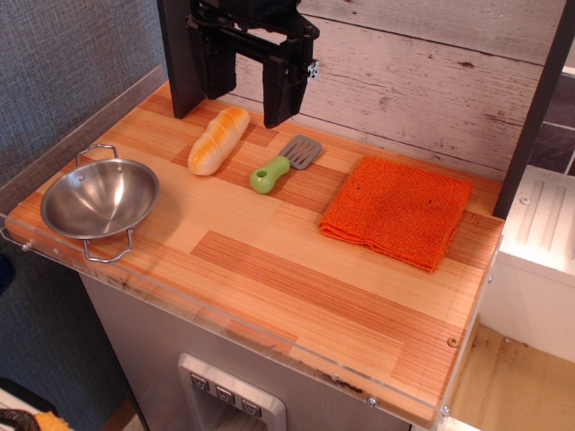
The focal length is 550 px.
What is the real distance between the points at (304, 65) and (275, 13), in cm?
3.8
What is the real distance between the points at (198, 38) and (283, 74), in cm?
6.9
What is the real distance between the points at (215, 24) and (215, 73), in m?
0.031
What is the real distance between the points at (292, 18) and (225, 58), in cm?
6.9
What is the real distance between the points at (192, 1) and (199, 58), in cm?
3.5
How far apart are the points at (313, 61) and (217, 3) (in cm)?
6.6
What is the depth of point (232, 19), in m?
0.314
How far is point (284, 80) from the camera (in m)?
0.314
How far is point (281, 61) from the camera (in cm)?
30.6
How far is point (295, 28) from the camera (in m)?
0.301
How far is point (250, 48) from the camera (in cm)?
33.0
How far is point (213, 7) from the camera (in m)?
0.324
